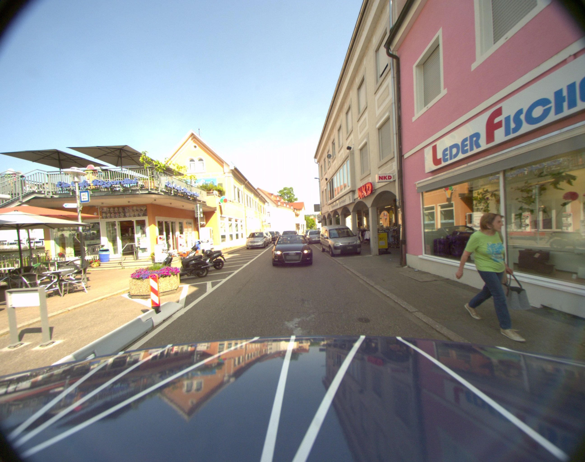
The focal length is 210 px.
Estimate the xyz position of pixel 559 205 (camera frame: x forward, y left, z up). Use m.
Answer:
(3.82, -4.93, 0.51)

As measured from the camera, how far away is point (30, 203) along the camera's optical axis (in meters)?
9.77

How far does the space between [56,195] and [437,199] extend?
1939 cm

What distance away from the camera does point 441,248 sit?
5.88m

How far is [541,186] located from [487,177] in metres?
1.08

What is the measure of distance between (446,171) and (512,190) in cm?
134

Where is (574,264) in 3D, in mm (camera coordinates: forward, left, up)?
(3648, -4980, -547)

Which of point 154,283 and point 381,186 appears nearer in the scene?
point 154,283

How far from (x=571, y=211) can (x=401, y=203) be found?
13.1ft

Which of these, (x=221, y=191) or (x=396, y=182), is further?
(x=221, y=191)

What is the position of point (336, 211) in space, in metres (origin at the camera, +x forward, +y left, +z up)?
(18.25, -3.83, 1.97)

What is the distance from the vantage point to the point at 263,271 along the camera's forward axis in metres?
8.66

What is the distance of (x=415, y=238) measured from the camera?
676cm

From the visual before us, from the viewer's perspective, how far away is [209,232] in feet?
54.1

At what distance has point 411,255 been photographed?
706 cm

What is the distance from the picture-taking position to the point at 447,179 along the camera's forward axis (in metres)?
5.15

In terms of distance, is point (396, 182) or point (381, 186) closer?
point (396, 182)

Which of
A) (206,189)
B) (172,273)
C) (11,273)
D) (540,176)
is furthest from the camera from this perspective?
(206,189)

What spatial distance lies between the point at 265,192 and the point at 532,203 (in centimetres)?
5810

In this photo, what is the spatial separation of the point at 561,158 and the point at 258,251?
16.2 metres

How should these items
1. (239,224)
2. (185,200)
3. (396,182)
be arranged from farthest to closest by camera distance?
(239,224), (185,200), (396,182)

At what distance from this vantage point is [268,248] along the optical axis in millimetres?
19998

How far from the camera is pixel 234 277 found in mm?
7830
